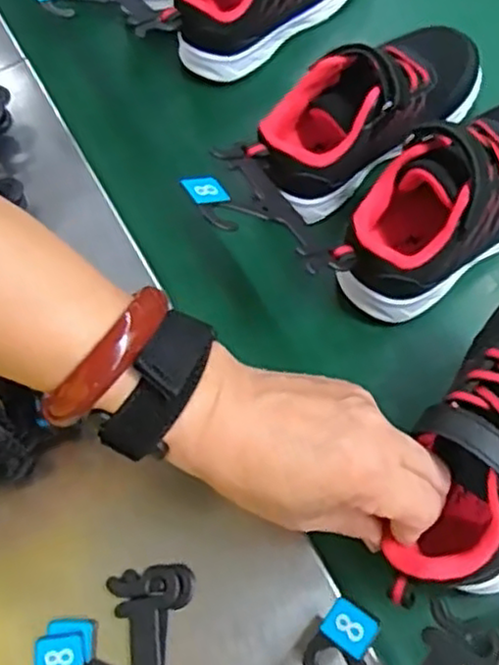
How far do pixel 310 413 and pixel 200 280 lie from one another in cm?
21.2

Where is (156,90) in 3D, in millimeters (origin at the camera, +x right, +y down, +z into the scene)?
(-69, -180, 522)

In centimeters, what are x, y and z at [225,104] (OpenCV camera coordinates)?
(-1.7, -16.5, 50.8)

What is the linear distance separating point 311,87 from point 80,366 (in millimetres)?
251

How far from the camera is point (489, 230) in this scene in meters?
0.40

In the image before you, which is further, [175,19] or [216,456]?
[175,19]

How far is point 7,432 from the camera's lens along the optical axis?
14.97 inches

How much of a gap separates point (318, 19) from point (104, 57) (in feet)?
0.56

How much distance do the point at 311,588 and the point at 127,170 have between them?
12.45 inches

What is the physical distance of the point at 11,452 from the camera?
0.38m

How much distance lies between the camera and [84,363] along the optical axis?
278 mm

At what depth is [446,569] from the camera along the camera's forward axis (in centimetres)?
31.7

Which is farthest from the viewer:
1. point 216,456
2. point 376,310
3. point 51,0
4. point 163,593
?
point 51,0

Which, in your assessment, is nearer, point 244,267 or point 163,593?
point 163,593

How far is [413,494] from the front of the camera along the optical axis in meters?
0.29

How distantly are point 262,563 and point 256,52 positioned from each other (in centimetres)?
35.0

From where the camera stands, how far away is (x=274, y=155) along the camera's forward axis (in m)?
0.42

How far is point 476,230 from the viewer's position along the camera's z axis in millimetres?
393

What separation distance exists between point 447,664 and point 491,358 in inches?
5.27

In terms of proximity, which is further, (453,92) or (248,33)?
(248,33)

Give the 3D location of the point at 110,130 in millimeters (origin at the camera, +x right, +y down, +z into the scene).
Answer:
(-105, -152, 531)

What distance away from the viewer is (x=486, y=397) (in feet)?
1.03

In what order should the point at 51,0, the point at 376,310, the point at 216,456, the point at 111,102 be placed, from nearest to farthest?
the point at 216,456 < the point at 376,310 < the point at 51,0 < the point at 111,102
